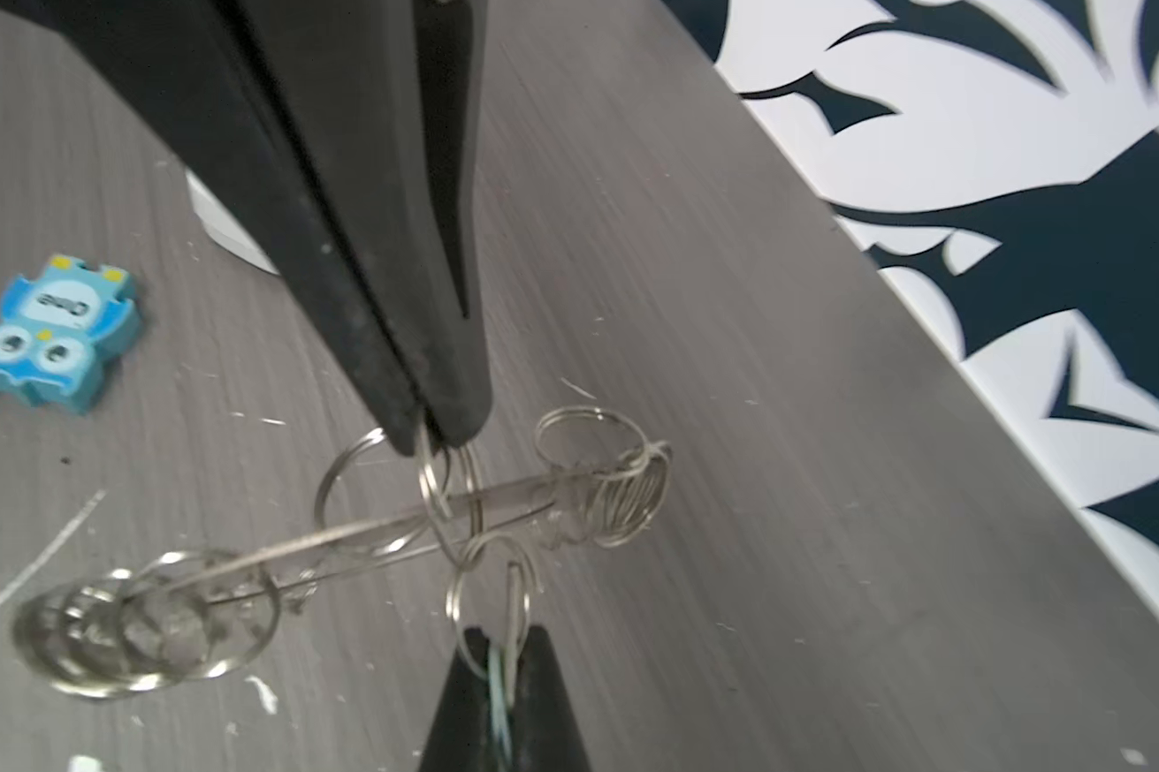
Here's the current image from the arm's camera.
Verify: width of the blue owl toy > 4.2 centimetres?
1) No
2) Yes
2

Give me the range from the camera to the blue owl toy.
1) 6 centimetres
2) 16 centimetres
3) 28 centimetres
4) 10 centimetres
3

